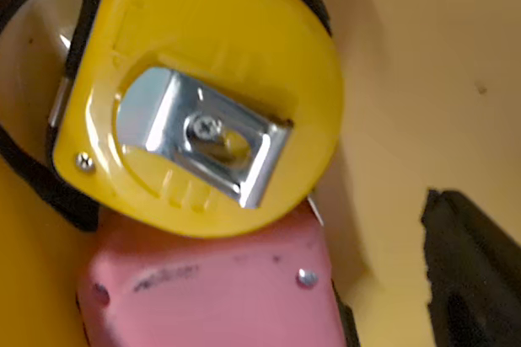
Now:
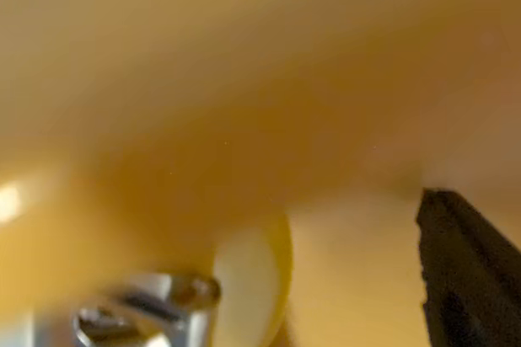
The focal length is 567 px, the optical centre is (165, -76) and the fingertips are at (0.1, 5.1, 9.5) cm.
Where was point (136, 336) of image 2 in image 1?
[224, 152]
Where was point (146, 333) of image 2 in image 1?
[231, 151]
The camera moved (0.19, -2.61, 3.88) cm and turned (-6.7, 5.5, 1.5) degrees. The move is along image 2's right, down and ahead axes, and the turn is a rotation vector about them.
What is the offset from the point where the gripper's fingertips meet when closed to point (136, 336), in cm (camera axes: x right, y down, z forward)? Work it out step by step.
Match in image 1: (224, 152)
Lens distortion: small
Without the rotation = (224, 152) rotated by (6.7, -5.5, -1.5) degrees = (173, 76)
Disparity in y = 76 - 336 = -260 px
Pixels from centre = 76 - (-76) = 152 px
Depth = (focal length * move down - pixels from centre * move ahead) / disparity = (567 * (-2.61) - 152 * 3.88) / (-260) = (-1479.87 - 589.76) / (-260) = -2069.63 / (-260) = 8.0 cm
Right of the camera: about -0.4 cm
Down from the camera: about 5.4 cm
Offset = (right, down, depth) - fingertips = (-0.4, 5.4, 8.0) - (0.1, 5.1, 9.5) = (-0.5, 0.3, -1.5) cm
Between the fingers? yes
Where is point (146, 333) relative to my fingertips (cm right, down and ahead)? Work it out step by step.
Match in image 1: (231, 151)
Lens distortion: small
Without the rotation = (231, 151) rotated by (6.7, -5.5, -1.5) degrees = (180, 75)
Disparity in y = 75 - 333 = -258 px
Pixels from centre = 75 - (-76) = 151 px
Depth = (focal length * move down - pixels from centre * move ahead) / disparity = (567 * (-2.61) - 151 * 3.88) / (-258) = (-1479.87 - 585.88) / (-258) = -2065.75 / (-258) = 8.0 cm
Right of the camera: about -0.3 cm
Down from the camera: about 5.4 cm
Offset = (right, down, depth) - fingertips = (-0.3, 5.4, 8.0) - (0.1, 5.1, 9.5) = (-0.4, 0.3, -1.5) cm
Between the fingers? yes
